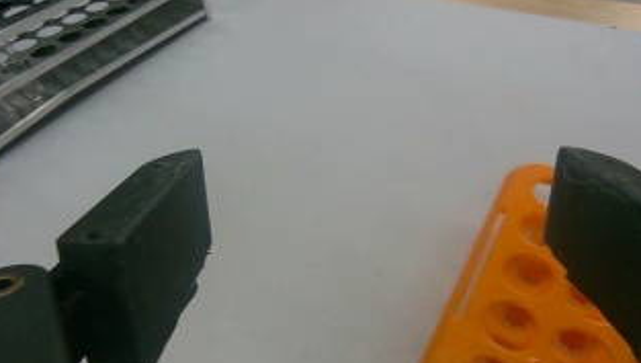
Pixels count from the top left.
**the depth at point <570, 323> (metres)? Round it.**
0.14 metres.

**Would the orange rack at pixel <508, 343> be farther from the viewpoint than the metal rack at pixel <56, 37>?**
No.

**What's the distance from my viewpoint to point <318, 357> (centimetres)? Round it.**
I'd estimate 19 centimetres.

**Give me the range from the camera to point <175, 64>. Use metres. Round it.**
The depth is 0.39 metres.

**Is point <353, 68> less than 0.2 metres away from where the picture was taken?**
No.

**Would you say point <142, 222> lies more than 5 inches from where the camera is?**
No.

